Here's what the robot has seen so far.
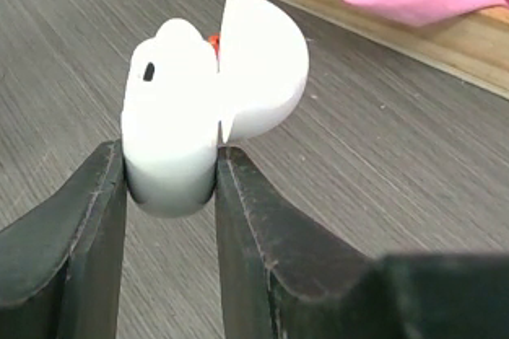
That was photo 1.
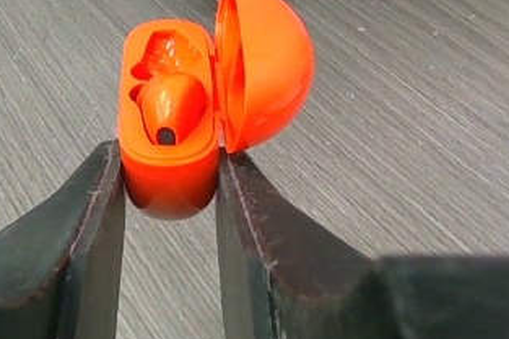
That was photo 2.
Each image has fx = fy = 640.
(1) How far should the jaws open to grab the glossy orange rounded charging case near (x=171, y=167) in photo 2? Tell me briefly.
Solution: Best guess: 0.05 m.
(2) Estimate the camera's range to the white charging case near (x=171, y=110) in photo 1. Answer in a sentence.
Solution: I'd say 0.13 m.
